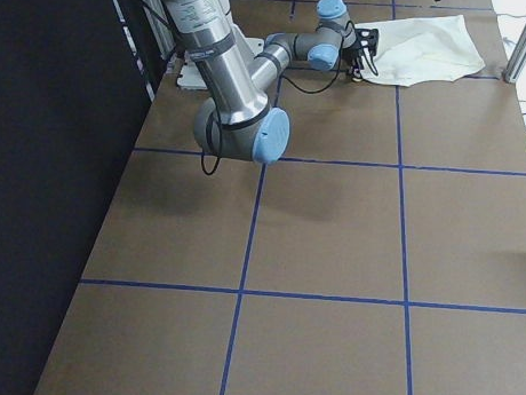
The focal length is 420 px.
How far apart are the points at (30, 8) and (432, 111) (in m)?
1.082
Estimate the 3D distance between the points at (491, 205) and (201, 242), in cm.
78.4
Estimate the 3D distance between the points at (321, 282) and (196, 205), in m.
0.407
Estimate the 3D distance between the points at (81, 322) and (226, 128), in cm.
58.8
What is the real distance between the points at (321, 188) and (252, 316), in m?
0.391
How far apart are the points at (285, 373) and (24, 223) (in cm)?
63.9
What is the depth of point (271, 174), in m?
1.216
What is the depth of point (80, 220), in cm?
110.1
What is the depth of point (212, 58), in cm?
73.6
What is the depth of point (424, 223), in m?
1.124
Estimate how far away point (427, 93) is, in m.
1.408
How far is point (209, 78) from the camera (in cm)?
76.4
